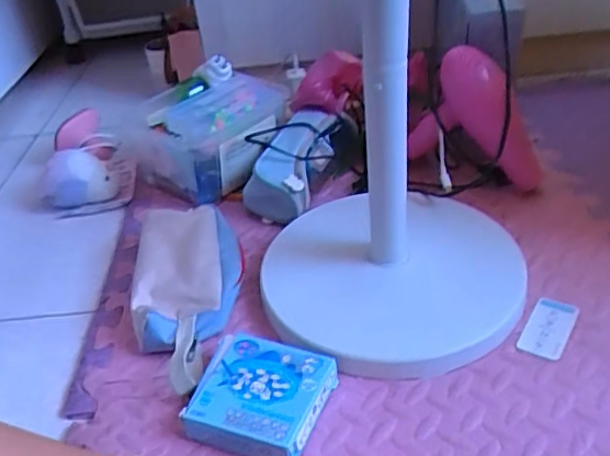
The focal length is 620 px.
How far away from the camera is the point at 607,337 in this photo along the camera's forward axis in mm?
597

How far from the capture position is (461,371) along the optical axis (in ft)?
1.90

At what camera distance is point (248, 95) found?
87.8 centimetres

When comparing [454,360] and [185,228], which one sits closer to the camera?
[454,360]

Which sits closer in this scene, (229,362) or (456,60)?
(229,362)

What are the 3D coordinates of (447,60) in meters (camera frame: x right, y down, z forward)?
(0.175, -0.206, 0.759)

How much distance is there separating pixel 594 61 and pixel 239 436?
0.96 meters

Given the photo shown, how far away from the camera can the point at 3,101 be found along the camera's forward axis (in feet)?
3.98

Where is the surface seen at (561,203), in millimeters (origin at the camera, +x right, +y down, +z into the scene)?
(325, -31, 781)

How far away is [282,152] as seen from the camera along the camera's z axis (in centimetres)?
81.3

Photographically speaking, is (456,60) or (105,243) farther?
(105,243)

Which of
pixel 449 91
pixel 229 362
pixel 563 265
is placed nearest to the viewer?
pixel 229 362

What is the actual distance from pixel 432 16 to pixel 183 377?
0.76 m

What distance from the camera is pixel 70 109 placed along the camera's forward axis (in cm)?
128.3

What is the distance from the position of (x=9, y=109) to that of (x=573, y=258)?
1067mm

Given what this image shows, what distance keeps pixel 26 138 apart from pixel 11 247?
37.4 cm

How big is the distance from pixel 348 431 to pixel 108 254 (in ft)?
1.42

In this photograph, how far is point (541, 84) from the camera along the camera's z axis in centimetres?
111.2

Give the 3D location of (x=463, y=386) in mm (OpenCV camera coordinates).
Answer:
(145, 145, 565)

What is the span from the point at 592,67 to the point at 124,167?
2.770 ft

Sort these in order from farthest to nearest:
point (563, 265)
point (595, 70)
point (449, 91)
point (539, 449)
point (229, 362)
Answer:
point (595, 70) → point (449, 91) → point (563, 265) → point (229, 362) → point (539, 449)

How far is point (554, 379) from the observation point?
0.56 meters

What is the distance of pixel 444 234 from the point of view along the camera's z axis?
2.242 feet
